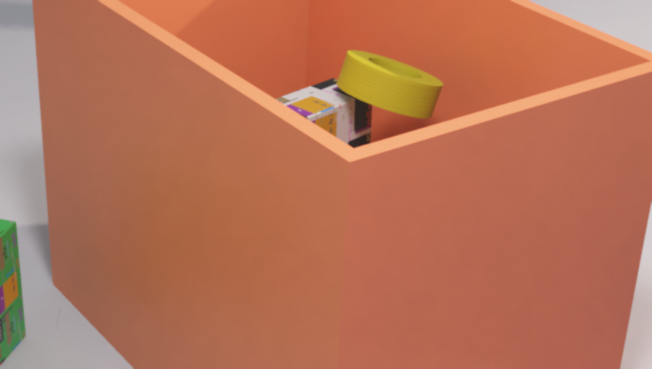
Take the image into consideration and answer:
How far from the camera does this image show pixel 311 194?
20.65 inches

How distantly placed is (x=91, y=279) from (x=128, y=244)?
6.9 cm

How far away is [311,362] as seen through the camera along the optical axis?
0.560 m

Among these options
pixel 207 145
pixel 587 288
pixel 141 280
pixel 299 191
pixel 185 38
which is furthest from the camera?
pixel 185 38

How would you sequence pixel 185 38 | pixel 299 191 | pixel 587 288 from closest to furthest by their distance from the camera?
pixel 299 191 < pixel 587 288 < pixel 185 38

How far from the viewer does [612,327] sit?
666mm

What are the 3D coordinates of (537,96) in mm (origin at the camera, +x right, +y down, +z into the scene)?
(95, -40, 561)

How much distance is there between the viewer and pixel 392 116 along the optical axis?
0.786m

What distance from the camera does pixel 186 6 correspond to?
2.534 ft

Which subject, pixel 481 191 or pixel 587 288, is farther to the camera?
pixel 587 288

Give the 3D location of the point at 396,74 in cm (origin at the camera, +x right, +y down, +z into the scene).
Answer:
(3.8, -5.9, 67.2)

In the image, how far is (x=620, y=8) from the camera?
52.25 inches

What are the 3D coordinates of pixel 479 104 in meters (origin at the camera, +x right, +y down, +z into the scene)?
(0.088, -0.046, 0.716)

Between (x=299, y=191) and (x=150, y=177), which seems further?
(x=150, y=177)

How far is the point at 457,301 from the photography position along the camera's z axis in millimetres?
575

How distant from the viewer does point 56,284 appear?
31.62 inches

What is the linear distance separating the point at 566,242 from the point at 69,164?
0.299 metres

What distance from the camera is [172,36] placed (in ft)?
1.989

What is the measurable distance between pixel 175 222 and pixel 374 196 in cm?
15.9

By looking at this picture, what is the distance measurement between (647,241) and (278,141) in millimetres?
438

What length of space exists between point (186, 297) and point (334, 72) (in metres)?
0.234

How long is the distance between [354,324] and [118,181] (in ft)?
0.665
